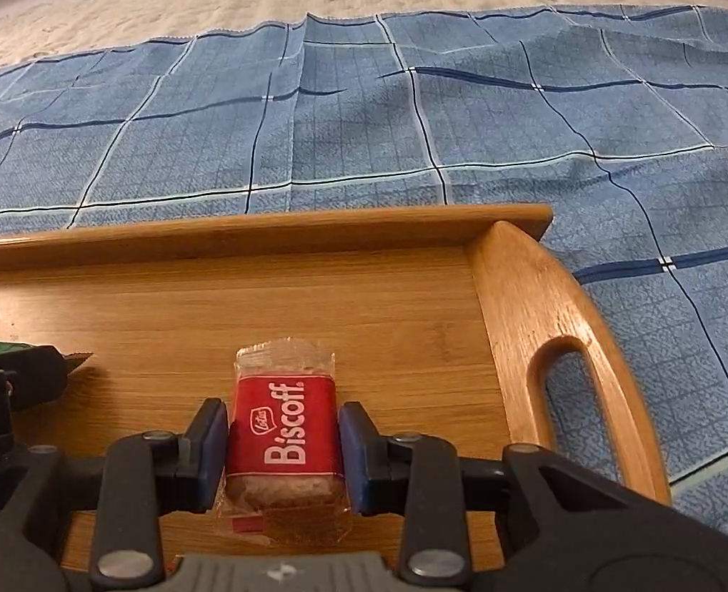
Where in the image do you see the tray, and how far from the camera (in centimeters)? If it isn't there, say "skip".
(218,241), 23.4 centimetres
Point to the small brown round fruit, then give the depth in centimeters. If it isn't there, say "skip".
skip
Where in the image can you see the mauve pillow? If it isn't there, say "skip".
skip
